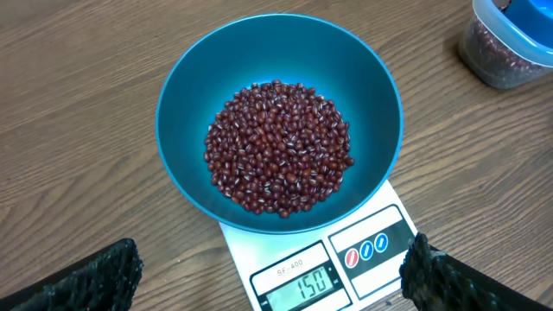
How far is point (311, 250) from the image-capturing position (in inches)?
9.20

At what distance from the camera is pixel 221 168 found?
229 millimetres

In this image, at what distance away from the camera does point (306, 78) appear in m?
0.257

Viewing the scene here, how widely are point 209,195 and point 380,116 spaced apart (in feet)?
0.457

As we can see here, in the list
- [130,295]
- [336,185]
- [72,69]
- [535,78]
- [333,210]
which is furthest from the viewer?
[72,69]

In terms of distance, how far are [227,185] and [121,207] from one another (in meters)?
0.125

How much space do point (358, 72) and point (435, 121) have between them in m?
0.132

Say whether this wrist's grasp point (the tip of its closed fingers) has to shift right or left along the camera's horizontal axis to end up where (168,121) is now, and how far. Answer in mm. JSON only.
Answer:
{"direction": "left", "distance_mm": 76}

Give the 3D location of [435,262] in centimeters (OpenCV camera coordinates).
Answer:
(4.6, 3.1, 8.1)

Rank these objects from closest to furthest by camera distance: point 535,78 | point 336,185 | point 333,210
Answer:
1. point 333,210
2. point 336,185
3. point 535,78

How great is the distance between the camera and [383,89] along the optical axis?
20.2 centimetres

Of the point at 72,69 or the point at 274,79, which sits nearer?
the point at 274,79

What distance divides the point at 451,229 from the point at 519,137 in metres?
0.129

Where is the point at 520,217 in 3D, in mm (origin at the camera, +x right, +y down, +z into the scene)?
(227, 57, 259)

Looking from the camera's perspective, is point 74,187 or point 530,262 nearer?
point 530,262

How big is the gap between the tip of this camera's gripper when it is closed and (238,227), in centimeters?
7.1

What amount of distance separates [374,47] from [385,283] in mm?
259

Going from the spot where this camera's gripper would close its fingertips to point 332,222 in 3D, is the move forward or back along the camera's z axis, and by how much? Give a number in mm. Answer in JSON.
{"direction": "forward", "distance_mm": 67}

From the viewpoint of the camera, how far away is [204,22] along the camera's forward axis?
0.356 metres

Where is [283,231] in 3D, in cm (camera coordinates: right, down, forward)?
(0.4, 4.3, 16.0)

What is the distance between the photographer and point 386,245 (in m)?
0.237

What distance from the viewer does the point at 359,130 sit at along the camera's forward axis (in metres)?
0.230

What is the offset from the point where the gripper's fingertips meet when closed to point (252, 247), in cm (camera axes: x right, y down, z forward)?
(-2.0, 4.2, 14.0)

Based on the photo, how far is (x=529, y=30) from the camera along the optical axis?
26.4 centimetres

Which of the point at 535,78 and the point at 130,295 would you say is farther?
the point at 535,78

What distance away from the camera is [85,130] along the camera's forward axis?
303 millimetres

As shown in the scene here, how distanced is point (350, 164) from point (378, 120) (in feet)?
0.136
